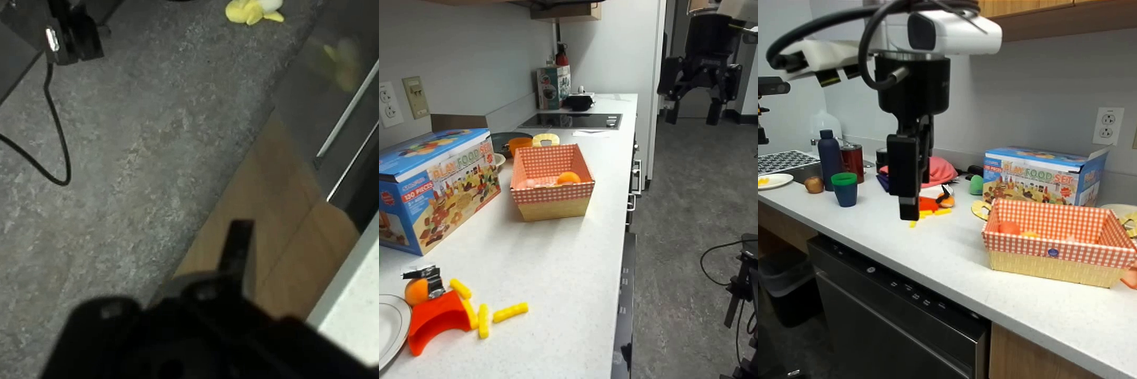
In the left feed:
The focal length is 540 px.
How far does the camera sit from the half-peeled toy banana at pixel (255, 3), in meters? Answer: 1.088
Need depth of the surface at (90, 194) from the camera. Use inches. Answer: 48.9
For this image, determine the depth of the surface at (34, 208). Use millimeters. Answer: 1257
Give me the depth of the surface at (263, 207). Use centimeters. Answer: 76.9
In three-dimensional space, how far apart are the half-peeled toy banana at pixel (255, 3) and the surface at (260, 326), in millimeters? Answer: 1076
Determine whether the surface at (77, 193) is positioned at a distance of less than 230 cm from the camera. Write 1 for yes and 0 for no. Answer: 1
